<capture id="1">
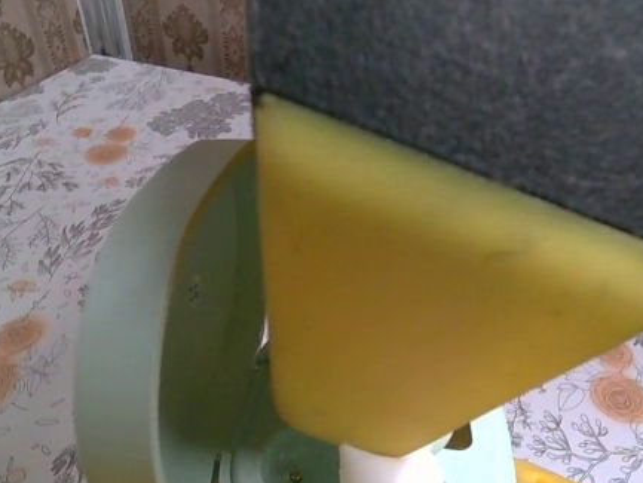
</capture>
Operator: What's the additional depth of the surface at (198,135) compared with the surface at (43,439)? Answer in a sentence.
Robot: The surface at (198,135) is more remote from the camera than the surface at (43,439) by 290 mm.
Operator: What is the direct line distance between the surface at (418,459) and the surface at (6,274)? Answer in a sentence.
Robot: The 3D distance between the surface at (418,459) and the surface at (6,274) comes to 446 mm.
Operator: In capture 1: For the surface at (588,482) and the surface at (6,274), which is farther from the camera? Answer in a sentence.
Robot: Depth comparison of the surface at (588,482) and the surface at (6,274): the farther is the surface at (6,274).
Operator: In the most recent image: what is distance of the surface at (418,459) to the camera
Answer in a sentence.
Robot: The z-distance from the camera to the surface at (418,459) is 63 mm.
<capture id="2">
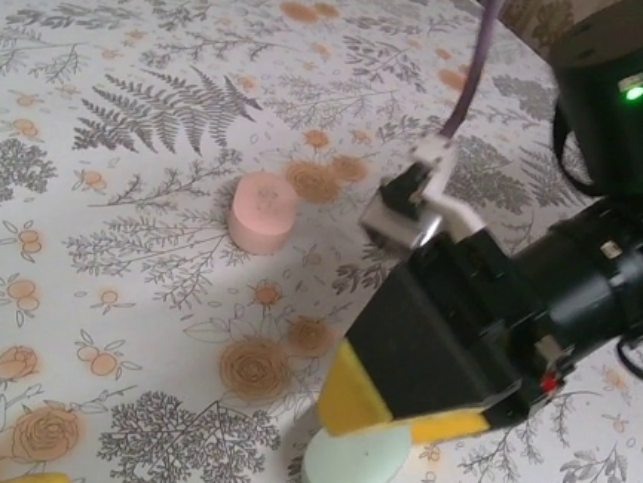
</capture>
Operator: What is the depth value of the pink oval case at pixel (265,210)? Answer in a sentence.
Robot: Seen from the camera, the pink oval case at pixel (265,210) lies at a depth of 370 mm.
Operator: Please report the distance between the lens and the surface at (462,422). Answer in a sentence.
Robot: The surface at (462,422) has a depth from the camera of 293 mm.
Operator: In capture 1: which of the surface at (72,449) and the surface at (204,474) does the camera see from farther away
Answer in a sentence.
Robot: Between the surface at (72,449) and the surface at (204,474), the object deeper in the scene is the surface at (72,449).
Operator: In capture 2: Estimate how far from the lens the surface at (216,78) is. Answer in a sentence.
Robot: From the lens, the surface at (216,78) is about 498 mm away.
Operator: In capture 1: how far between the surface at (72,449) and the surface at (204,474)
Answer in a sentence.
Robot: The real-world distance between the surface at (72,449) and the surface at (204,474) is approximately 291 mm.
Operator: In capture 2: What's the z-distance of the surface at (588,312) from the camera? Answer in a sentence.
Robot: The camera depth at the surface at (588,312) is 231 mm.
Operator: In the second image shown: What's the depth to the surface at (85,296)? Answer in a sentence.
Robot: The image puts the surface at (85,296) at a depth of 319 mm.
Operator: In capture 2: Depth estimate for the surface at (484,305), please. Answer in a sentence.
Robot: The surface at (484,305) is at a depth of 209 mm.
